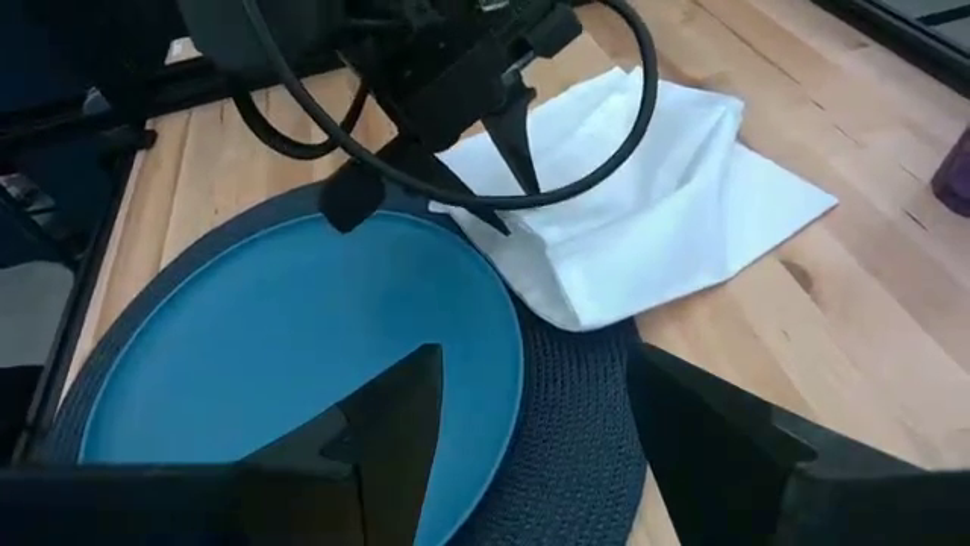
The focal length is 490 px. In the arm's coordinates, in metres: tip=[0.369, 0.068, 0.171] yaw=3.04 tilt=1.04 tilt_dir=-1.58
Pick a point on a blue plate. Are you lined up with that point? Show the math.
Blue plate: pixel (305, 310)
Where the gripper would land if lowered straight down: (564, 530)
Gap right in the image ~ -0.167 m
Gap up in the image ~ 0.144 m
Image right, in the arm's axes = (cos(yaw), sin(yaw)) = (cos(3.04), sin(3.04)) = (-0.995, 0.101)
Image up, in the arm's axes = (-sin(yaw), cos(yaw)) = (-0.101, -0.995)
Move = gap right * image right + gap up * image up = -0.167 * (-0.995, 0.101) + 0.144 * (-0.101, -0.995) = (0.152, -0.160) m
New position = tip + move = (0.369, 0.068) + (0.152, -0.160) = (0.521, -0.092) m
Length of the move = sqrt(0.152**2 + (-0.160)**2) = 0.221 m
Lined up (within 0.02 m)? 0.221 >= 0.02, so no
